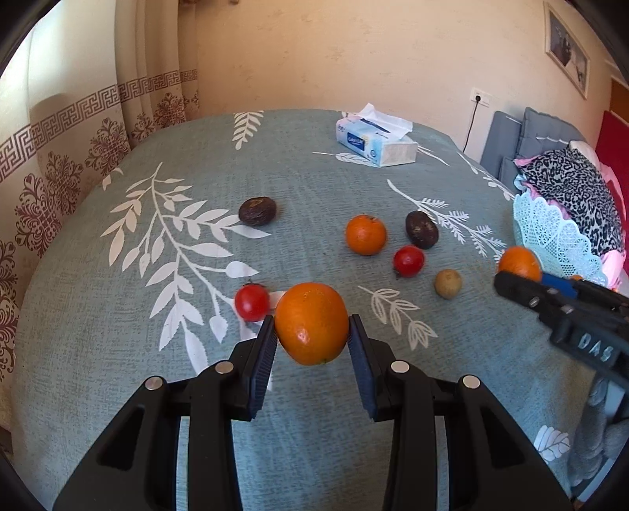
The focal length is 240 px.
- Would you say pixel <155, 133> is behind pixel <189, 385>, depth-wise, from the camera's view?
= yes
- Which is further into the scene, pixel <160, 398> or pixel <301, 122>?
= pixel <301, 122>
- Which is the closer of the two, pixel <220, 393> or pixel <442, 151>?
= pixel <220, 393>
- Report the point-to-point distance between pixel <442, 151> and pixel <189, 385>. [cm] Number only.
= 57.9
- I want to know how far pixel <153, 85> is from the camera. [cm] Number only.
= 47.0
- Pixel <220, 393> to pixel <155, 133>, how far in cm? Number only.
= 59.0
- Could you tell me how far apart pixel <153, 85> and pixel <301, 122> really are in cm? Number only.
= 52.1
